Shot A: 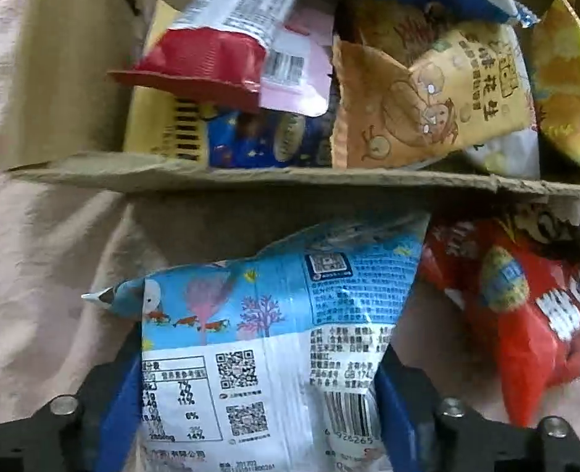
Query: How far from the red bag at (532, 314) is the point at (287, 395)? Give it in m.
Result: Approx. 0.087 meters.
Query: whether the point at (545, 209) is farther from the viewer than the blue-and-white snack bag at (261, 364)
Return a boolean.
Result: True
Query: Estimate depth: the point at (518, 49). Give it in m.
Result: Approx. 0.134 meters.
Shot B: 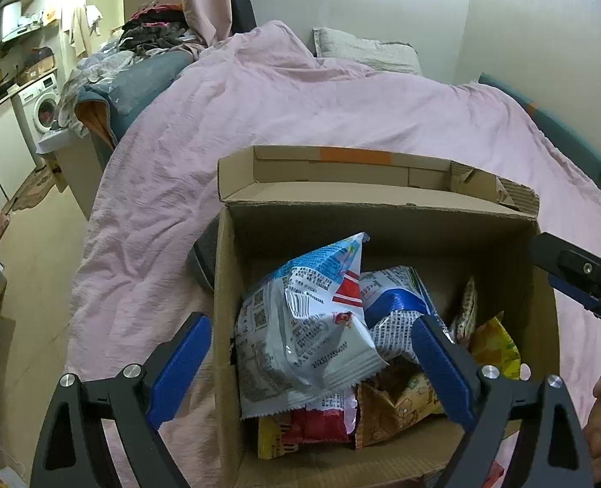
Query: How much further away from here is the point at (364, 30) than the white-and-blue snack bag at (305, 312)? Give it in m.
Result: Approx. 0.970 meters.
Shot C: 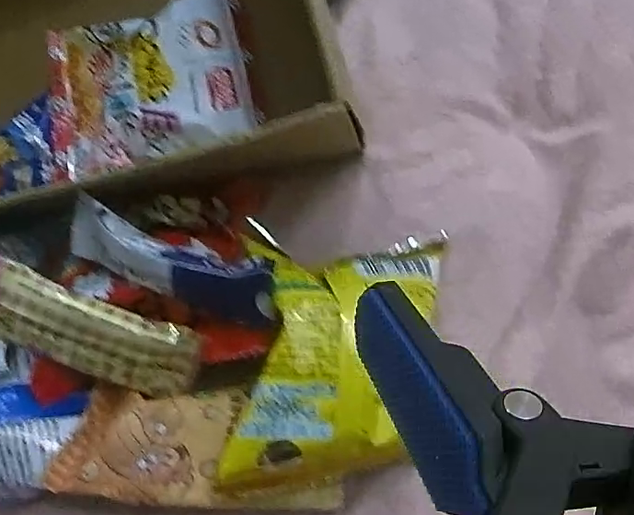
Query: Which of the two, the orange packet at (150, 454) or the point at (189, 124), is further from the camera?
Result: The point at (189, 124).
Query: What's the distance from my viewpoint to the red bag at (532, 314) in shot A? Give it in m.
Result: Approx. 0.109 meters.
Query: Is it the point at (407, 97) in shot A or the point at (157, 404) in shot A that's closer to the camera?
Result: The point at (157, 404) in shot A.
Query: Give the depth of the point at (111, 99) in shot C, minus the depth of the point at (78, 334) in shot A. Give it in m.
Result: 0.122 meters.
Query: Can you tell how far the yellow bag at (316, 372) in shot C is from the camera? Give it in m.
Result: Approx. 0.182 meters.
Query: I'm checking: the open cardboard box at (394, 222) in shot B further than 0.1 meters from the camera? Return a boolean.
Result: True
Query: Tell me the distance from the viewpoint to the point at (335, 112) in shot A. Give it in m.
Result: Approx. 0.135 meters.
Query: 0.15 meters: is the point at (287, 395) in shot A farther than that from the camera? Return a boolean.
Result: False
